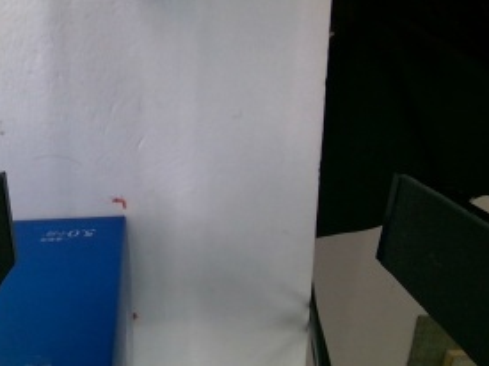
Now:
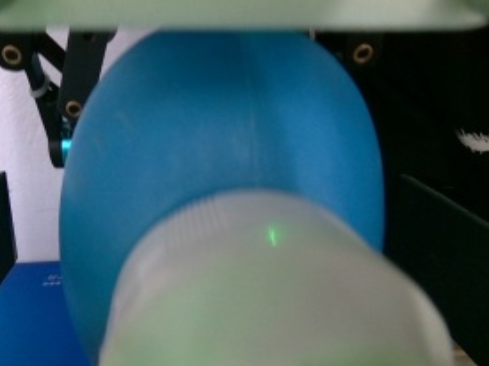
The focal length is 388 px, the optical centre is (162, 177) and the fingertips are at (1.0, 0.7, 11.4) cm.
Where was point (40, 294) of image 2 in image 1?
[38, 250]
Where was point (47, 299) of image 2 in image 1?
[47, 257]
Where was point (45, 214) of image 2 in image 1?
[44, 161]
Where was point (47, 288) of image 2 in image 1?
[45, 244]
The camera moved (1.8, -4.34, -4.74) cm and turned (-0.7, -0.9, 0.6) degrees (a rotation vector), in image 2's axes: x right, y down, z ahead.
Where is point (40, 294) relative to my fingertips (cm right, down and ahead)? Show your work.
Same point in image 1: (38, 250)
Lens distortion: small
Without the rotation = (38, 250) rotated by (0.7, 0.9, -0.6) degrees = (46, 246)
Shift in y = 246 - 294 = -48 px
Pixels from centre = 246 - 177 = 69 px
Depth = (focal length * move down - pixels from centre * move ahead) / shift = (388 * (-4.34) - 69 * (-4.74)) / (-48) = (-1683.92 - (-327.06)) / (-48) = -1356.86 / (-48) = 28.3 cm
Right of the camera = (x - centre x) * depth / focal length = (40 - 162) * 28.3 / 388 = -8.9 cm
Down from the camera = (y - centre y) * depth / focal length = (294 - 177) * 28.3 / 388 = 8.5 cm
From the fingertips = (right, down, depth) - fingertips = (-8.9, 8.5, 28.3) - (1.0, 0.7, 11.4) = (-9.9, 7.8, 16.9) cm
Would the fingertips close on that exact spot? no
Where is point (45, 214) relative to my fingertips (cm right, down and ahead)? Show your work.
Same point in image 1: (44, 161)
Lens distortion: small
Without the rotation = (44, 161) rotated by (0.7, 0.9, -0.6) degrees = (50, 158)
Shift in y = 158 - 214 = -56 px
Pixels from centre = 158 - 177 = -19 px
Depth = (focal length * move down - pixels from centre * move ahead) / shift = (388 * (-4.34) - (-19) * (-4.74)) / (-56) = (-1683.92 - 90.06) / (-56) = -1773.98 / (-56) = 31.7 cm
Right of the camera = (x - centre x) * depth / focal length = (45 - 162) * 31.7 / 388 = -9.6 cm
Down from the camera = (y - centre y) * depth / focal length = (214 - 177) * 31.7 / 388 = 3.0 cm
From the fingertips = (right, down, depth) - fingertips = (-9.6, 3.0, 31.7) - (1.0, 0.7, 11.4) = (-10.6, 2.3, 20.3) cm
Would the fingertips close on that exact spot? no
